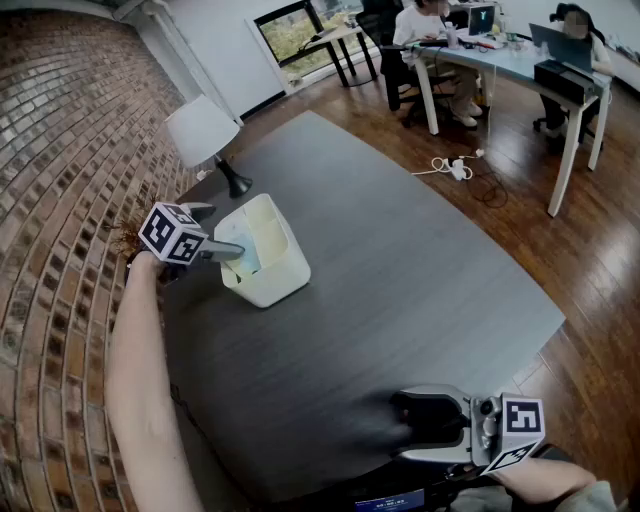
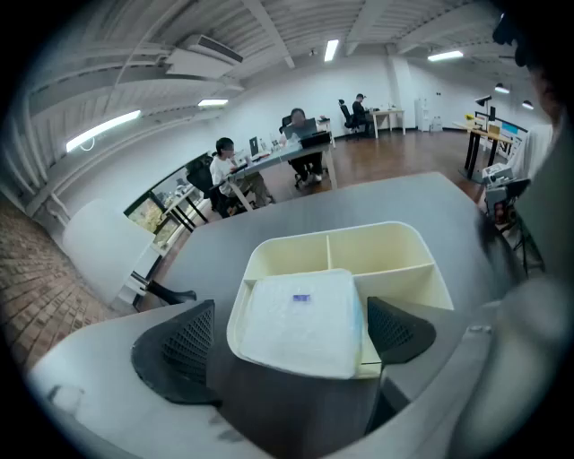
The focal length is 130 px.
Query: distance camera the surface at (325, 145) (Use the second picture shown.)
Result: 105.6 cm
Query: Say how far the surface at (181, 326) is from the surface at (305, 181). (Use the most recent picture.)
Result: 228.7 cm
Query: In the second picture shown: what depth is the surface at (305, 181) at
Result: 215.3 cm
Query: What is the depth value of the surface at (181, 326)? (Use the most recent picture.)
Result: 5.7 cm
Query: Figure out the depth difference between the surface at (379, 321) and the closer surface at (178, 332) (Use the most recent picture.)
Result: 2.6 cm
